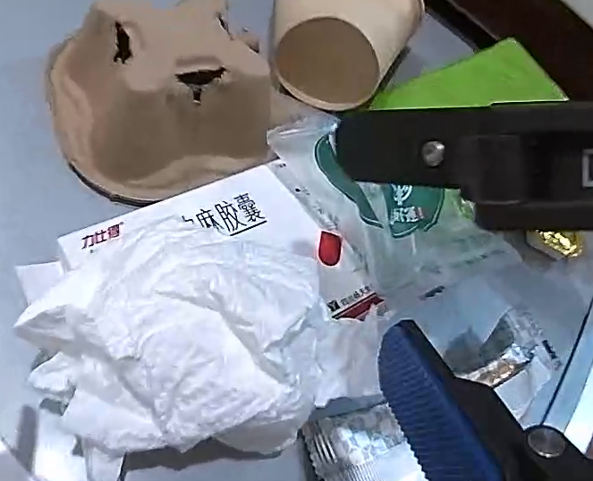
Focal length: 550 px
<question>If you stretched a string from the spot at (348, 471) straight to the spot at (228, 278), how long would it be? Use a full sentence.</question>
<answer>The straight-line distance between the spot at (348, 471) and the spot at (228, 278) is 8.9 centimeters.</answer>
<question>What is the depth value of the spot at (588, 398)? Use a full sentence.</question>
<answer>The spot at (588, 398) lies at roughly 23.1 centimeters from the camera.</answer>
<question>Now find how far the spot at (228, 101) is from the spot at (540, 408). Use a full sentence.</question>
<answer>The direct distance between the spot at (540, 408) and the spot at (228, 101) works out to 19.2 centimeters.</answer>
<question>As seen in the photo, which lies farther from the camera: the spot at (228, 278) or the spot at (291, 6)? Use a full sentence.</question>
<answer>Of the spot at (228, 278) and the spot at (291, 6), the one farther from the camera is the spot at (291, 6).</answer>
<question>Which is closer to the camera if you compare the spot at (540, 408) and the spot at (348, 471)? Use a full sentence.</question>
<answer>For the spot at (540, 408) versus the spot at (348, 471), closer to the camera is the spot at (348, 471).</answer>
